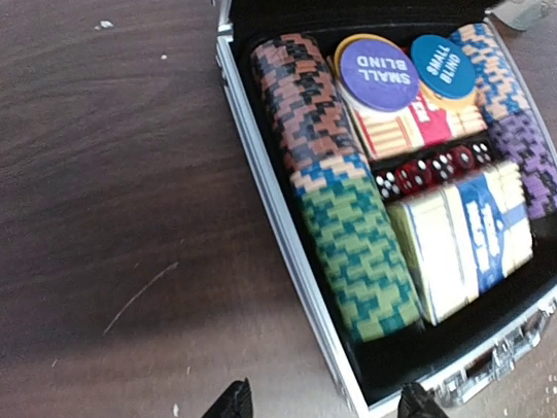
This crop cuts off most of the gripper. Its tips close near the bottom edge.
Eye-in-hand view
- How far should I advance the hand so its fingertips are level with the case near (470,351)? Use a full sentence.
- Depth-wise, along the approach, the case near (470,351) lies in front of the fingers by 5.8 centimeters.
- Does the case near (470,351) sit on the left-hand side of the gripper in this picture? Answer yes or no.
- no
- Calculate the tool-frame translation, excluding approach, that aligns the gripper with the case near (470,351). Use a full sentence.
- Aligning the claw with the case near (470,351) in the end effector's frame takes 7.7 centimeters right and 4.4 centimeters down.
